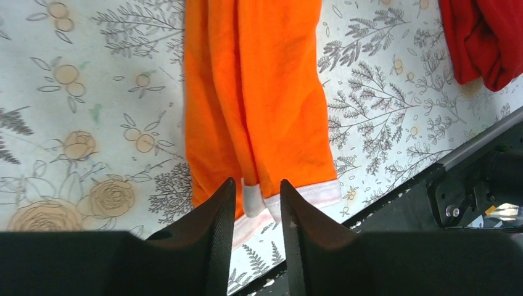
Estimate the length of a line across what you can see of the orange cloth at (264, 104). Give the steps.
Real size ≈ 10.4 cm
Opposite edges: (186, 112), (324, 98)
Apparent size = √((324 − 186)² + (112 − 98)²) = 139 px
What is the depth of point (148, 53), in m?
0.175
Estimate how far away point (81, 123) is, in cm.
16.6
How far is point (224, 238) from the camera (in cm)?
9.4
